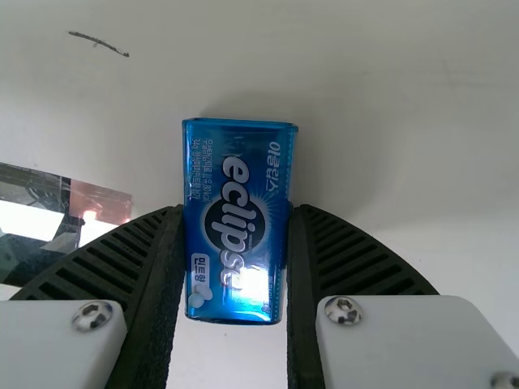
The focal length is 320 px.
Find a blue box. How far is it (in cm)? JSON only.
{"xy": [237, 160], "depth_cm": 10.1}
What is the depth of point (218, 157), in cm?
10.1
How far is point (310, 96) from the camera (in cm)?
12.2
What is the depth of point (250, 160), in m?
0.10
